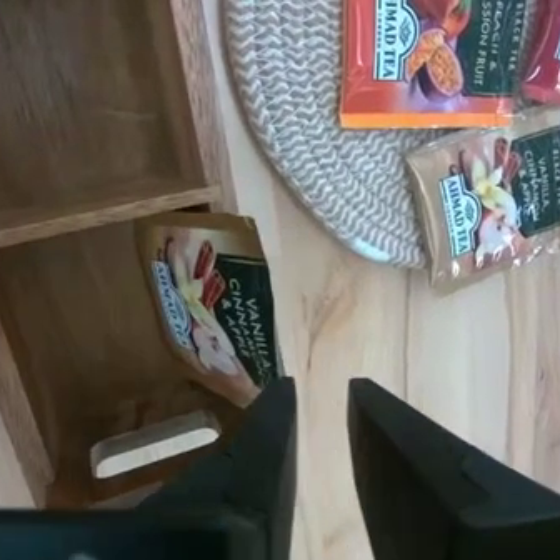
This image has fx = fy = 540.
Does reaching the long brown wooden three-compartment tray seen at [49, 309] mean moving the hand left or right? My answer: left.
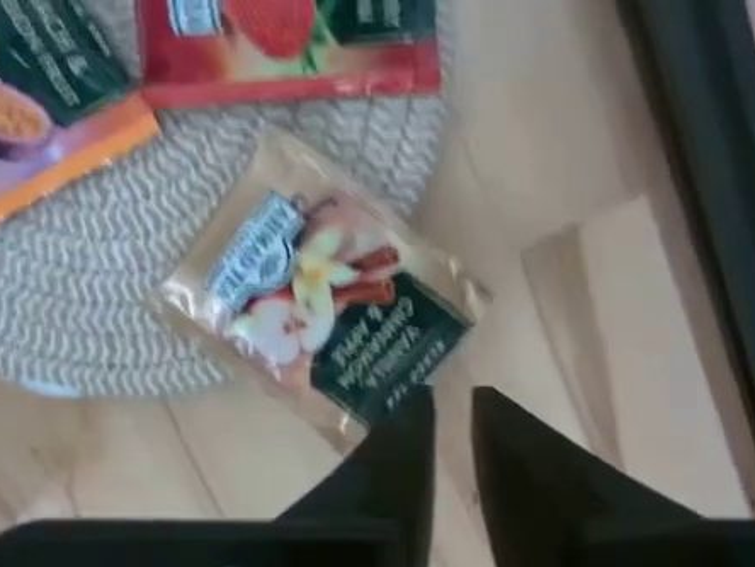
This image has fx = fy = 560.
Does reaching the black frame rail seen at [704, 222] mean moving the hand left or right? My answer: right.
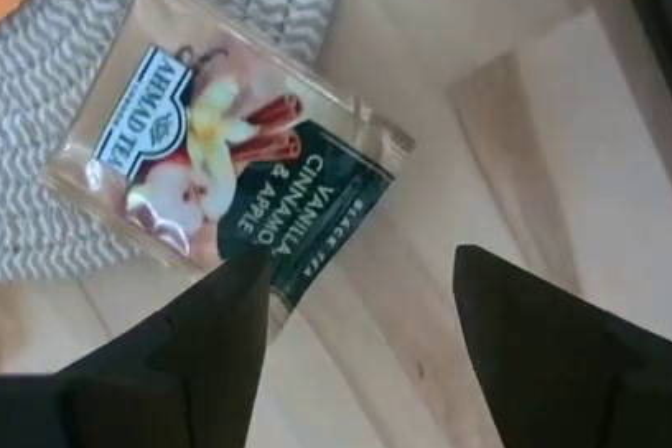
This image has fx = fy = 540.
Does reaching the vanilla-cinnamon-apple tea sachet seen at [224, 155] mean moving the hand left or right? My answer: left.
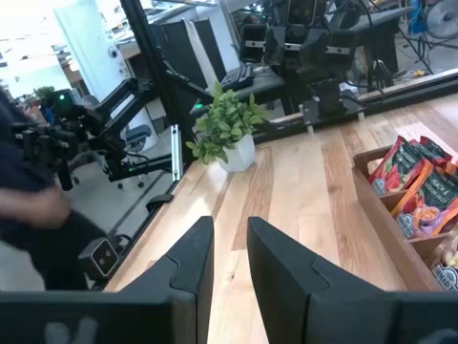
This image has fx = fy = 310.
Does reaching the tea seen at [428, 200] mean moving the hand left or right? My answer: right.
